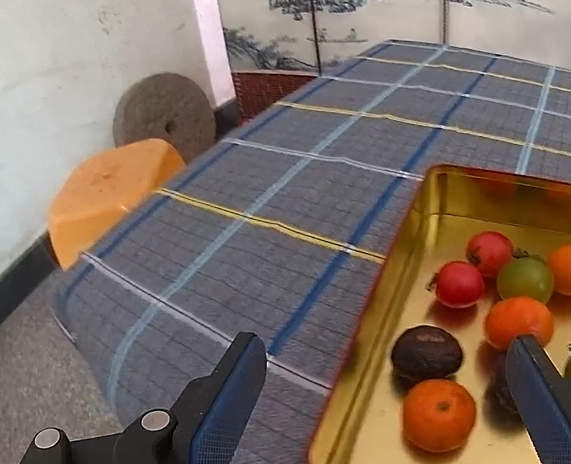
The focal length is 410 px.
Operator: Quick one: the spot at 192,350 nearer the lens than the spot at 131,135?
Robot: Yes
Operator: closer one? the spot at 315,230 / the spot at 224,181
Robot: The spot at 315,230
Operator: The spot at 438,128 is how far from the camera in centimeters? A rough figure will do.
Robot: 42 cm
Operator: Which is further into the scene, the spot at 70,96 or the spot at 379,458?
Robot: The spot at 70,96
